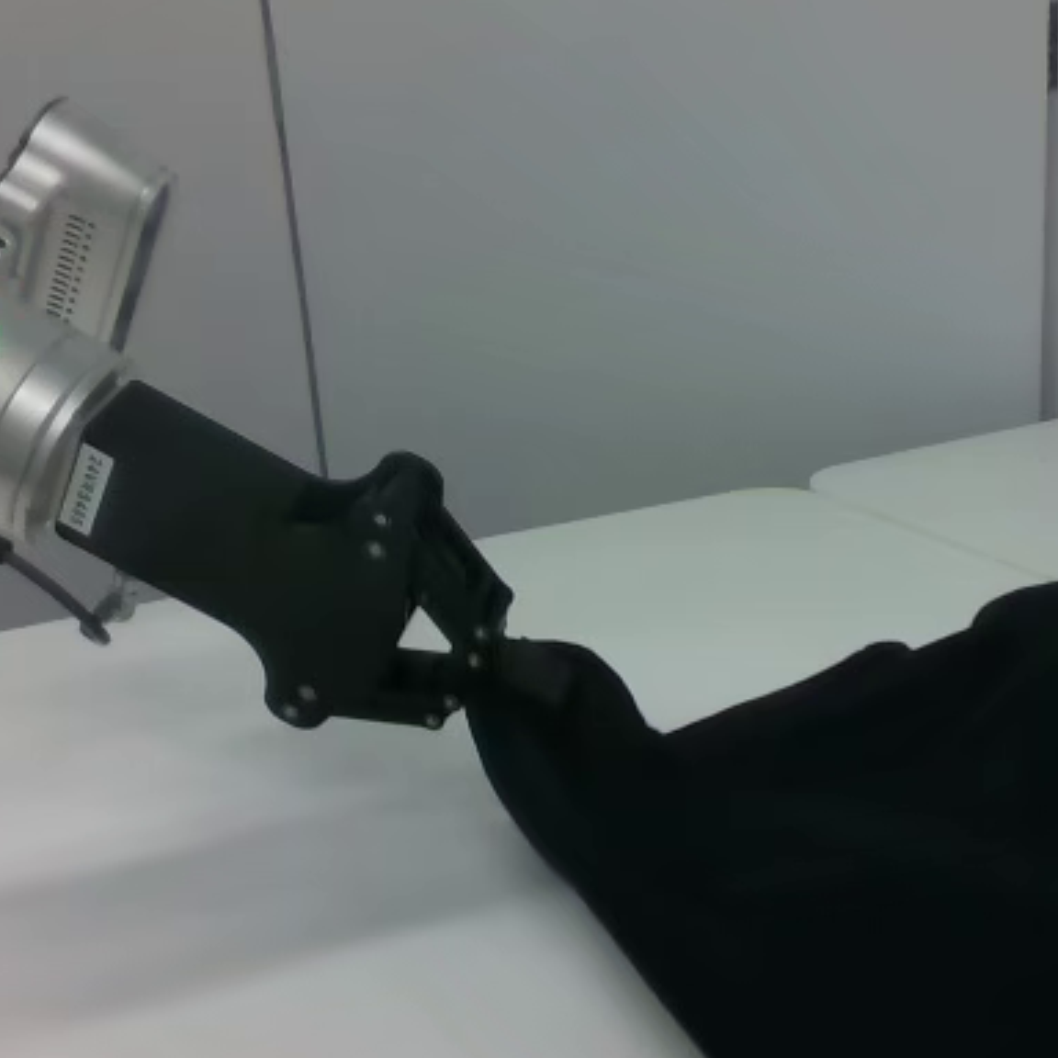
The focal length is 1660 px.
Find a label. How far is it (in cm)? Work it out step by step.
Position in the image: (92, 469)
Endpoints: (72, 531), (98, 452)
Span in pixels = √((98 − 72)² + (531 − 452)²) = 83 px
Actual span ≈ 2.0 cm
Depth = focal length × actual span / span in pixels = 1660 × 2.0 / 83 = 40.0 cm
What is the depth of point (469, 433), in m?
0.842
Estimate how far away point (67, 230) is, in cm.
46.4
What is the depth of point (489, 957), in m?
0.404
